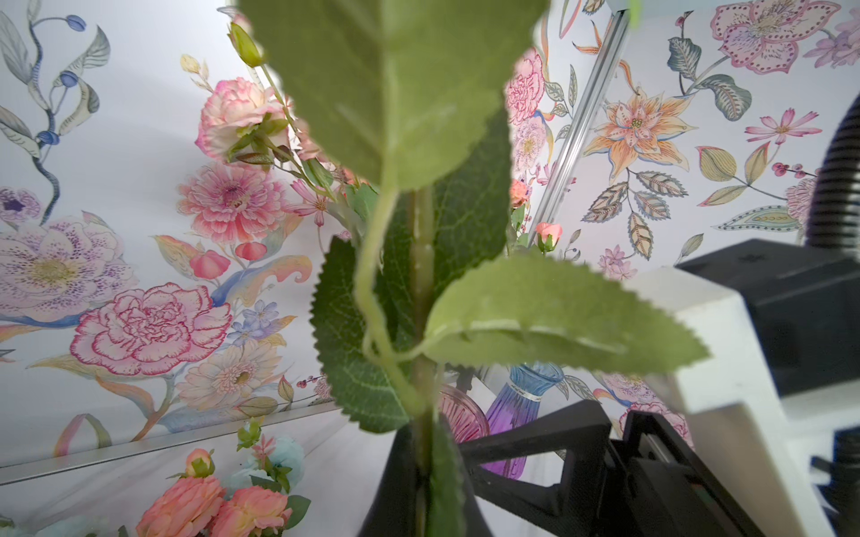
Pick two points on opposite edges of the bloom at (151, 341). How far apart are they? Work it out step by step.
Real size ~ 12.0 cm
Edges: (142, 289), (158, 374)
Size in the image = sqrt((158 - 142)**2 + (374 - 289)**2) = 86 px
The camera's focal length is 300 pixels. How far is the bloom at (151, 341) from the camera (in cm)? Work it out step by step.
Depth = focal length * real size / size in the image = 300 * 12.0 / 86 = 41.9 cm
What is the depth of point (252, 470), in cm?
36.6
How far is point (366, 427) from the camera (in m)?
0.102
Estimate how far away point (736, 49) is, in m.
0.581
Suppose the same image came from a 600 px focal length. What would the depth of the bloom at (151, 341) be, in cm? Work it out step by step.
Depth = focal length * real size / size in the image = 600 * 12.0 / 86 = 83.7 cm
